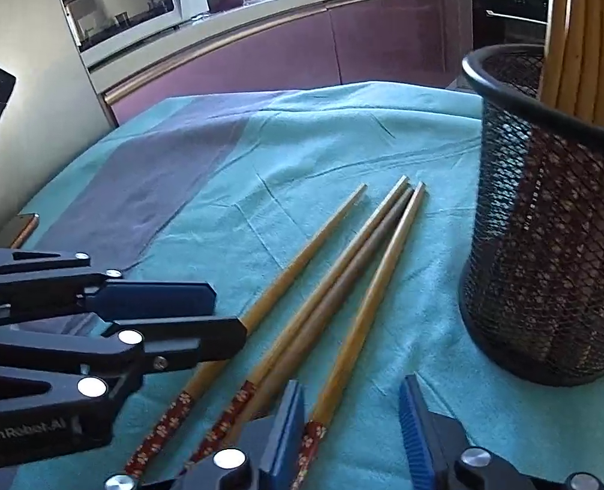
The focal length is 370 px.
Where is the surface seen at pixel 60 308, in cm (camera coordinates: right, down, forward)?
(-10.0, 2.1, 12.6)

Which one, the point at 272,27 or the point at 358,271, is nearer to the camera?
the point at 358,271

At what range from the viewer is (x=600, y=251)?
0.069 metres

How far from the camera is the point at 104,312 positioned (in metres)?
0.135

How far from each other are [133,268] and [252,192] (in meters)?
0.086

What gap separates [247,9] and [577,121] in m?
0.904

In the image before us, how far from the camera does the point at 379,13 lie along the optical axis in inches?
47.97

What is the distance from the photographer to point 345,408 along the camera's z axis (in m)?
0.117

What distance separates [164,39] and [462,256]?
0.724m

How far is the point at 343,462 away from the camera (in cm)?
10.3

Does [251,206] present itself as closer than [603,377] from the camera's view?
No

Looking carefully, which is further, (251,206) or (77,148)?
(77,148)

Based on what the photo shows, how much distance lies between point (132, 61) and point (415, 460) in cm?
74.3

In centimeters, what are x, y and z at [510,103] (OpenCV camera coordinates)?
(4.3, -3.2, 6.6)

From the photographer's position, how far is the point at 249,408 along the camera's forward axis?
12.0 centimetres

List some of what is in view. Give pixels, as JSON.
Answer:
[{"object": "phone", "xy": [24, 227]}, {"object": "black mesh holder", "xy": [587, 245]}, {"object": "microwave", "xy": [125, 0]}]

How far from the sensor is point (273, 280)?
0.538 ft

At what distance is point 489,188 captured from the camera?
0.097 metres
